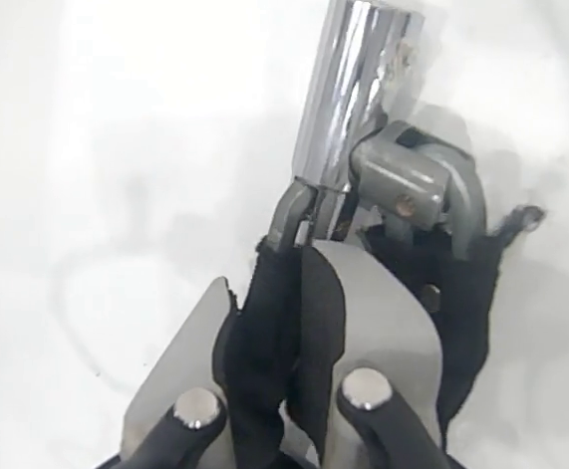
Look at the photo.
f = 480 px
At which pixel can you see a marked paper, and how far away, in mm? There isn't a marked paper in this view.
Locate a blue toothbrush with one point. I can't see the blue toothbrush here.
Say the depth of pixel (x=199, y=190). 133 mm
